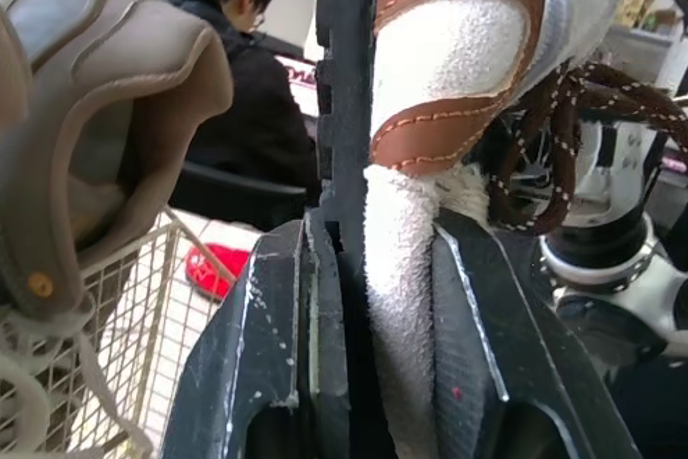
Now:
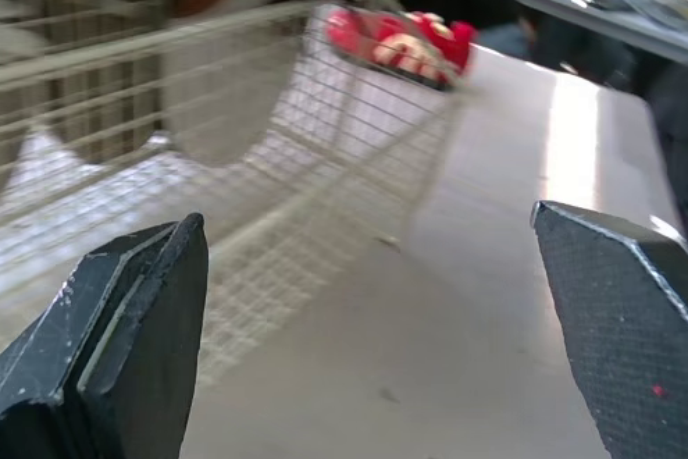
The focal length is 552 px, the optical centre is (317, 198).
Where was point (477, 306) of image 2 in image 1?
out of view
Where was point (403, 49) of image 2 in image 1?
hidden
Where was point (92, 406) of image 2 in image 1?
on the gripper
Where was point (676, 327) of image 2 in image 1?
on the gripper
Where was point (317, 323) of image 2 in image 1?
out of view
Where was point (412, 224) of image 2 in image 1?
out of view
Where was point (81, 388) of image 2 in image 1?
on the gripper
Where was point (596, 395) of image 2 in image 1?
on the gripper
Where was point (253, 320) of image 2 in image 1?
out of view
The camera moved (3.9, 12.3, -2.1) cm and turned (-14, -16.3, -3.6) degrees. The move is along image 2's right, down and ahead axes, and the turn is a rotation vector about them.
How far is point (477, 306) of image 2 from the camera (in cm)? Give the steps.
Match in image 1: out of view, so can't triangulate
Estimated depth ≈ 31.5 cm
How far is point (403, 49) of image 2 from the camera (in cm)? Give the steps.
Match in image 1: hidden, so can't triangulate
Estimated depth ≈ 56.9 cm
